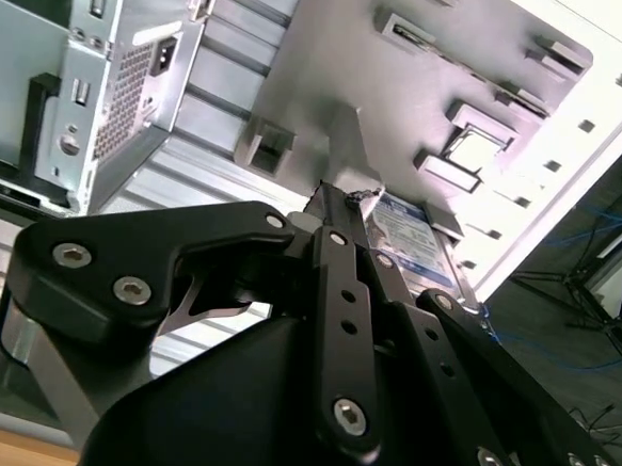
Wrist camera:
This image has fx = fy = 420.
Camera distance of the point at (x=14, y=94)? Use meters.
0.191
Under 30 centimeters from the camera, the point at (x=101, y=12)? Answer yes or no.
Yes
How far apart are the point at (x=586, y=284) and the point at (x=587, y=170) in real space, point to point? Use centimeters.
114.3
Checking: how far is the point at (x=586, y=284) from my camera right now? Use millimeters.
1314
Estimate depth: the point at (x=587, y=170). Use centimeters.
37.2
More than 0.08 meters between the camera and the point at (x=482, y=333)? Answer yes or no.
Yes
